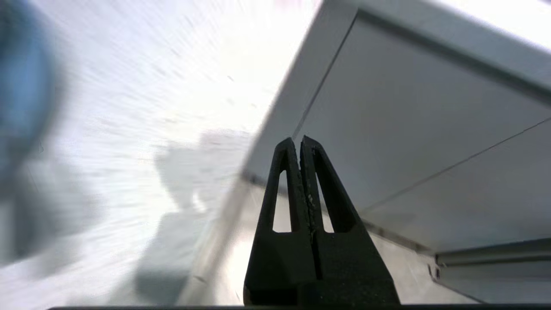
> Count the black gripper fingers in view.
Two fingers.
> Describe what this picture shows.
A black gripper points toward a pale surface beside grey panels, with a blurred blue object at the left edge.
> Find the depth of the blurred blue dish at pixel (22, 99). [m]
Its depth is about 0.165 m.
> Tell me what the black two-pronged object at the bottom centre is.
It is a gripper with two black fingers.
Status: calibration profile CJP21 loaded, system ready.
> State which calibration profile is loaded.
The loaded calibration profile is CJP21.
